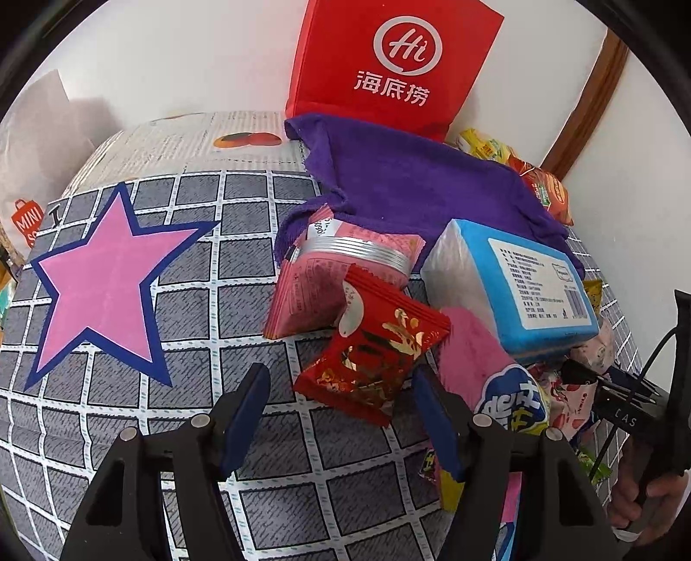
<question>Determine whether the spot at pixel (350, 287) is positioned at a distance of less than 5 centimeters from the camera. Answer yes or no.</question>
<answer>no</answer>
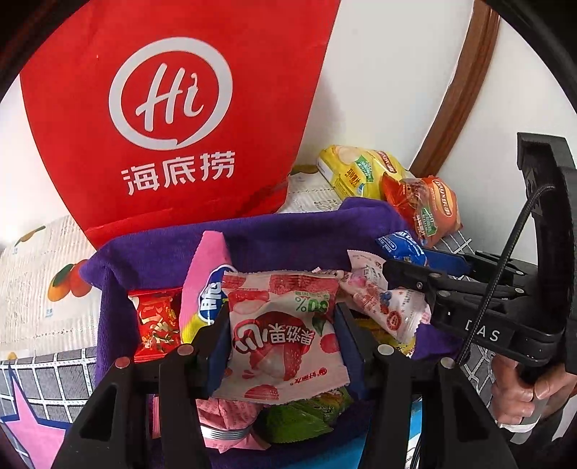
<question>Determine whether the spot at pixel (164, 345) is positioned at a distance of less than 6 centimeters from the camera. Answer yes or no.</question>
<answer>no</answer>
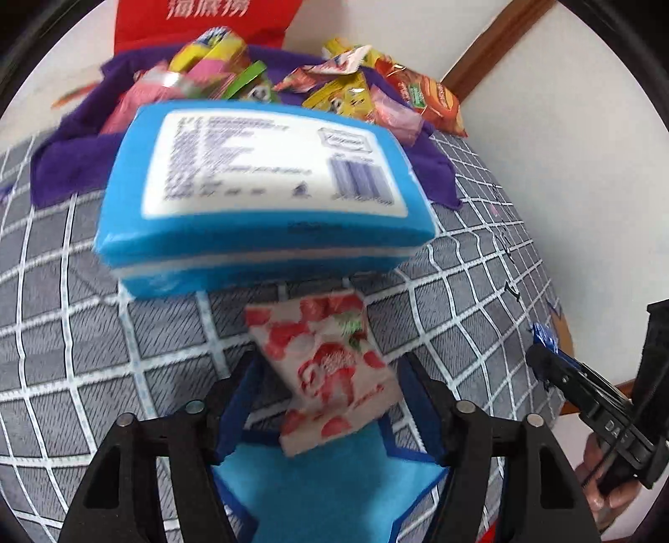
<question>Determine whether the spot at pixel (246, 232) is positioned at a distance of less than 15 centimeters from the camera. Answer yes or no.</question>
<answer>yes</answer>
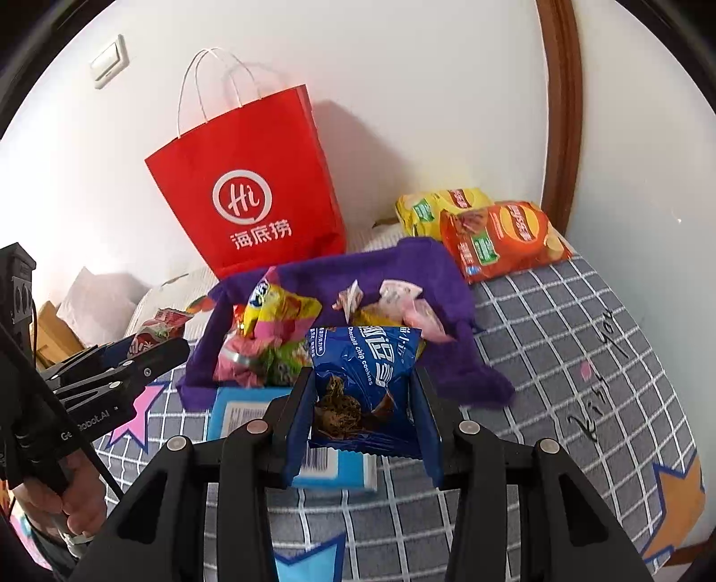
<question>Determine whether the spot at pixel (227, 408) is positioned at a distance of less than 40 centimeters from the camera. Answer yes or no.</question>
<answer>yes</answer>
